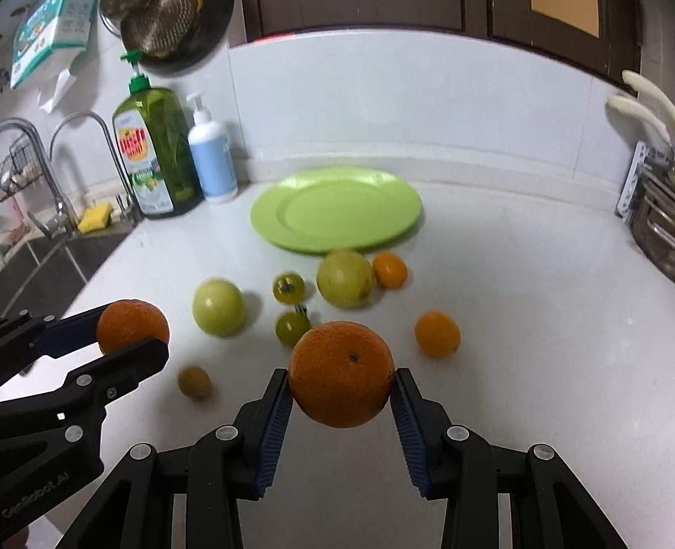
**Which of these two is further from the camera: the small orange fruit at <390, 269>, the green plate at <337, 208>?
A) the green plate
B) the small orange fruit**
A

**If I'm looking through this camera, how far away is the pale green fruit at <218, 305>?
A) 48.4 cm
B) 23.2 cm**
B

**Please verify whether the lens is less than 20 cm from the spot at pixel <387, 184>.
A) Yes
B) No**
B

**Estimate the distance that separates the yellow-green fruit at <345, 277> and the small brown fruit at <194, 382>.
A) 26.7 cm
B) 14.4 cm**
B

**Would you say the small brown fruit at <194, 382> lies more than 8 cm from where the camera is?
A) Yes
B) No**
A

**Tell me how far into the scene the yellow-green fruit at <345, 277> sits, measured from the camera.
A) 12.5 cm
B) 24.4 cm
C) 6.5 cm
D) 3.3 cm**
B

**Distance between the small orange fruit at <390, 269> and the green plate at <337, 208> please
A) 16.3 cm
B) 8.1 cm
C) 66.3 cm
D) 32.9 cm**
A

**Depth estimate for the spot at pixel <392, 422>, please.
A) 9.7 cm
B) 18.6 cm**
B

